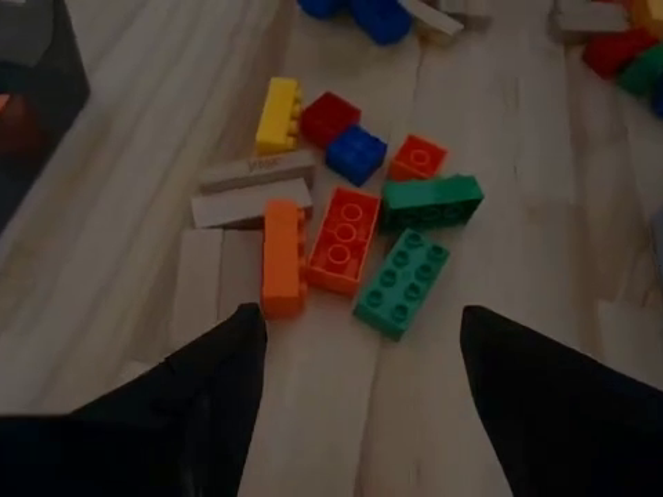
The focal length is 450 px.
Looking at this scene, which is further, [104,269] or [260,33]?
[260,33]

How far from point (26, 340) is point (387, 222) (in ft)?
0.73

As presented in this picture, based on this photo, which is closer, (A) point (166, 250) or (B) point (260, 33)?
(A) point (166, 250)

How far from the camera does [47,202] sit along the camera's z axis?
0.29 m

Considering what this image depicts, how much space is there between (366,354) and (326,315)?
33 mm

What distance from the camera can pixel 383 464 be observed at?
231 mm

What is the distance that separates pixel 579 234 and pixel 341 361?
20.0cm

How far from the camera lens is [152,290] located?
268mm

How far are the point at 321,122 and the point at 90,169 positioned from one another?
0.17m

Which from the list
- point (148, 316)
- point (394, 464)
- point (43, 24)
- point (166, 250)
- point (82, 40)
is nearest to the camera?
point (394, 464)

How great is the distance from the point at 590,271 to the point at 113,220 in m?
0.32

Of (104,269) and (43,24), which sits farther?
(43,24)

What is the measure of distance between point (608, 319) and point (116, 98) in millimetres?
388

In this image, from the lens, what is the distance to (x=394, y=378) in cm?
25.5

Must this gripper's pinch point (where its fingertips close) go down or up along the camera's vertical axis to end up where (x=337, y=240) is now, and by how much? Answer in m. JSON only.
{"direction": "up", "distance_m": 0.025}

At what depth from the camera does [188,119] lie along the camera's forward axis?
34.2cm

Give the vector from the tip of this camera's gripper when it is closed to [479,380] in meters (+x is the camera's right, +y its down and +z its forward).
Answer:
(0.022, 0.008, -0.014)

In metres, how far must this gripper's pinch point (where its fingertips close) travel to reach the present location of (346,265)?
0.16

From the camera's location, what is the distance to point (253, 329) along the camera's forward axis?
89 millimetres

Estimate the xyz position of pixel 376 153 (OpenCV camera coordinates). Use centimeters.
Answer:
(3.2, -6.6, 31.5)

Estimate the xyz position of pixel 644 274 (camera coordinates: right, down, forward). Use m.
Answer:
(0.218, 0.018, 0.309)

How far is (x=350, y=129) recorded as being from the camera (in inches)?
12.76

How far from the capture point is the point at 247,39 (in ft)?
1.31

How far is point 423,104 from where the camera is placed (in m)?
0.38

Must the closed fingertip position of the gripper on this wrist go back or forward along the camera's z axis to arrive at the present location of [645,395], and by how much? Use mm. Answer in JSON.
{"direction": "back", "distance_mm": 46}

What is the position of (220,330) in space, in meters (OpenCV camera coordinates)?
(-0.022, 0.016, 0.088)

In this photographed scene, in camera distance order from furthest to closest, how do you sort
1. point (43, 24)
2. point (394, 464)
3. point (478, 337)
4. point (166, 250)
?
point (43, 24)
point (166, 250)
point (394, 464)
point (478, 337)
